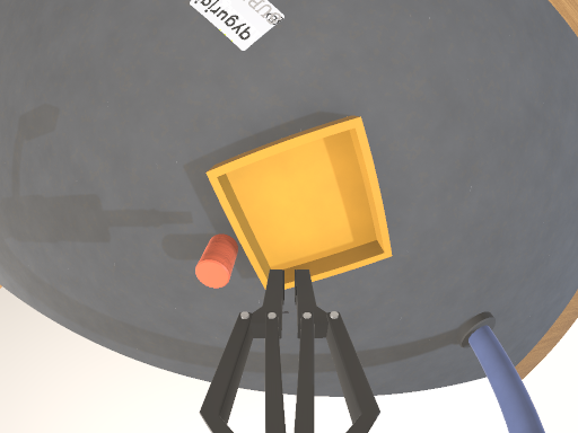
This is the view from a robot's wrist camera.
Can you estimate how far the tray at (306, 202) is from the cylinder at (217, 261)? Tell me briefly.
About 109mm apart.

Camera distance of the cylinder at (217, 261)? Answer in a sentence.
The depth is 234mm.

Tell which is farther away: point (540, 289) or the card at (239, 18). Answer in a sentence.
I'd go with point (540, 289).

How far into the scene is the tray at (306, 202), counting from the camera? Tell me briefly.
262mm.

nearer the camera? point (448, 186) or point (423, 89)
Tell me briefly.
Looks like point (423, 89).

